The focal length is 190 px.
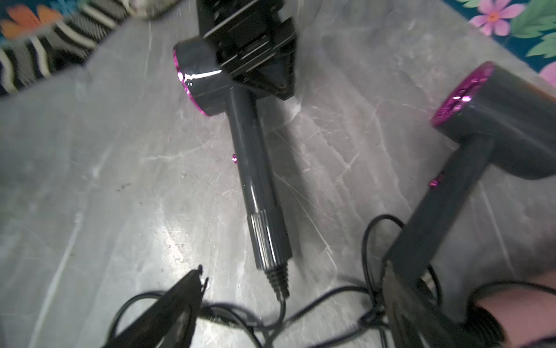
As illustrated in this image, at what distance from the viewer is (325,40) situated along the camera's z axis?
30.3 centimetres

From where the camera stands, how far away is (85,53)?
29.9 cm

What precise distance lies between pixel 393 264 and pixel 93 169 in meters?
0.360

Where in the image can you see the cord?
(282, 307)

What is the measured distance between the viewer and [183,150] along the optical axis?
252mm

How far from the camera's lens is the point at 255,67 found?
0.172 m

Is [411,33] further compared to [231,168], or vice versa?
[411,33]

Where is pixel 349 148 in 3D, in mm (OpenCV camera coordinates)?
(81, -24, 250)

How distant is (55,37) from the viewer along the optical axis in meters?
0.295

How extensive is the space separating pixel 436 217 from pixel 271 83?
201 mm

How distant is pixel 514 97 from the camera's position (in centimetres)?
18.8

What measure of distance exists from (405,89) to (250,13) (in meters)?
0.239

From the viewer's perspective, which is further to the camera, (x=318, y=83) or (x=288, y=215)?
(x=318, y=83)

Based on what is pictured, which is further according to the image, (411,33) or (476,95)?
(411,33)

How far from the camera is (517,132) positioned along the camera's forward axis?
18.8cm

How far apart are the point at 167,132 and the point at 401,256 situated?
30.4cm

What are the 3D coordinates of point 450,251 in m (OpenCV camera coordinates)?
(0.180, 0.084, 0.215)

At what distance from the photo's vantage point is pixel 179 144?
0.834 ft
